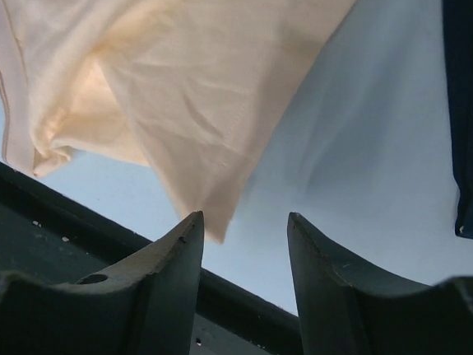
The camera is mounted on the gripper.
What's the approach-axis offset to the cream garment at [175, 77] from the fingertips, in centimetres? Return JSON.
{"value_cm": 4.9}
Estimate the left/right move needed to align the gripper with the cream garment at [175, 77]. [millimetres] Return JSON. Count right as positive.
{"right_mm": -31}
